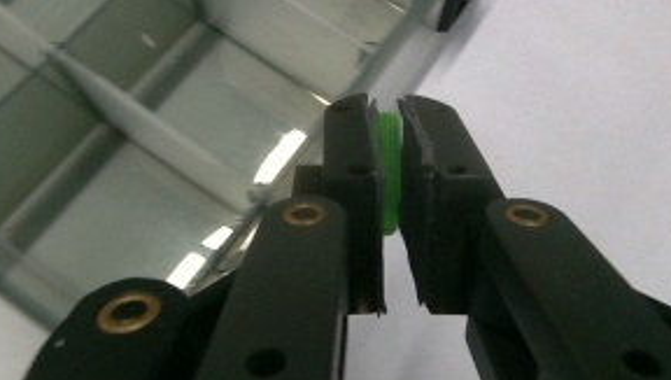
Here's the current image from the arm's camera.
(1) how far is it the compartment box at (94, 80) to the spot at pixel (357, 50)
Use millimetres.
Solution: 66
